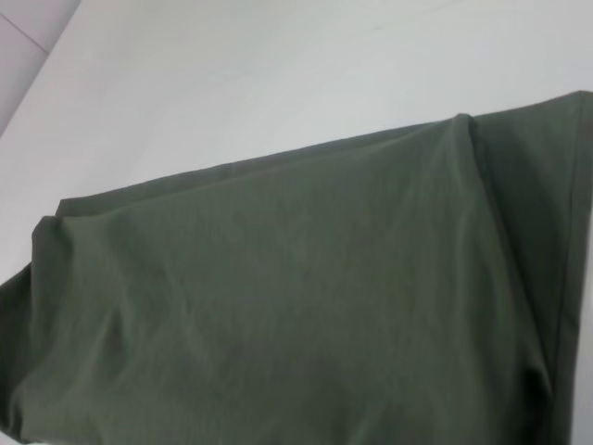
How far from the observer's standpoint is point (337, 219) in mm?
360

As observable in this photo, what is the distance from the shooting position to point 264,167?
438 mm

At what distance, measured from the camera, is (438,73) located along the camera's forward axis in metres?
0.38

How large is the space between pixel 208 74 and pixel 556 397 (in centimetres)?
46.2

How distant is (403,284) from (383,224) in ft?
0.14

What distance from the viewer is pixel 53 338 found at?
0.48 meters

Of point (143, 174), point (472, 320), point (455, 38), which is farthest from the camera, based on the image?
point (143, 174)

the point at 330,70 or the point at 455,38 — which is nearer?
the point at 455,38

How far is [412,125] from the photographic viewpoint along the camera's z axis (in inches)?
14.41

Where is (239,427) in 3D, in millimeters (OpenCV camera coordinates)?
(-35, 115, 319)

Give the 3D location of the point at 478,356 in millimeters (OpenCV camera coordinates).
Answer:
(81, 61, 261)

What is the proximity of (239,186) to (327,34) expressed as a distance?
0.16m

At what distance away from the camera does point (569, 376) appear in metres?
0.24

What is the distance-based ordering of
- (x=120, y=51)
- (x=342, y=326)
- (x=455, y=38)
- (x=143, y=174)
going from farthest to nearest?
1. (x=120, y=51)
2. (x=143, y=174)
3. (x=455, y=38)
4. (x=342, y=326)

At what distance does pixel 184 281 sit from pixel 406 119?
0.20 metres

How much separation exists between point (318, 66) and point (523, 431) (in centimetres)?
32.8

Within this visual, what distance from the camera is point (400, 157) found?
0.35 metres

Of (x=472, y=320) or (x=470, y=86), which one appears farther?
(x=470, y=86)

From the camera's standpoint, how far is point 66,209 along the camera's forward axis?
60.1cm

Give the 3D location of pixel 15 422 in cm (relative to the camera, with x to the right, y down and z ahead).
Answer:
(-23.1, 15.9, 45.6)

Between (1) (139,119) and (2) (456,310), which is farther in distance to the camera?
(1) (139,119)

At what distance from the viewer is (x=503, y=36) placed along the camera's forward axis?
36.1cm

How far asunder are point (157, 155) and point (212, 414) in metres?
0.30
